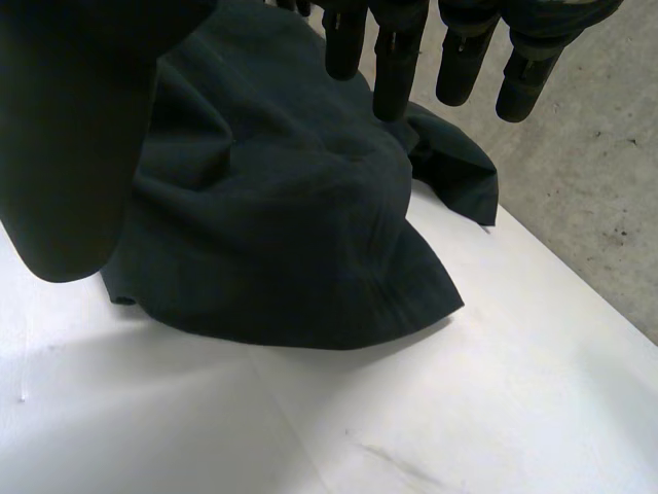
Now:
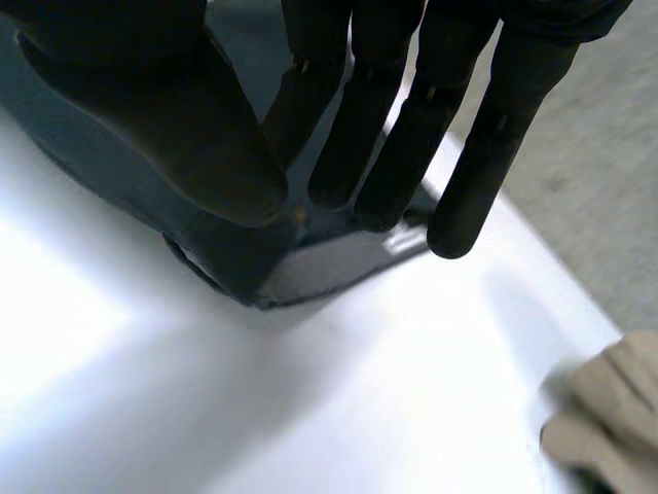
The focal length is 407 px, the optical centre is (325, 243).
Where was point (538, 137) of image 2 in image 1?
[590, 183]
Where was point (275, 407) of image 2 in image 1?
out of view
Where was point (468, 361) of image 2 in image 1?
out of view
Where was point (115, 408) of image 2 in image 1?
out of view
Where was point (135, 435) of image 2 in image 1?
out of view
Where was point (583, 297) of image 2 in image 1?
out of view
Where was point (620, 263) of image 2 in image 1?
out of view
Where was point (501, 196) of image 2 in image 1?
[552, 253]
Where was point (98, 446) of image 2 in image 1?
out of view
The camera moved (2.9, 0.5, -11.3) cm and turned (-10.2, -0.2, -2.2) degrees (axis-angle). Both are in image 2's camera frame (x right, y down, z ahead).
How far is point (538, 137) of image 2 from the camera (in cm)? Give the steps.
Same point in image 1: (590, 183)
Lens distortion: small
Without the rotation = (590, 183) rotated by (10.2, 0.2, 2.2) degrees = (607, 117)
Shift in x = 607 - 538 = 69 px
Pixels from centre = 607 - 325 = 282 px
Depth = (focal length * move right - pixels from centre * move ahead) / shift = (407 * 2.9 - 282 * (-11.3)) / 69 = (1180.3 - (-3186.6)) / 69 = 4366.9 / 69 = 63.3 cm
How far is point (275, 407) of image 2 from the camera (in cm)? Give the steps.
Same point in image 1: out of view, so can't triangulate
Depth ~ 24.2 cm
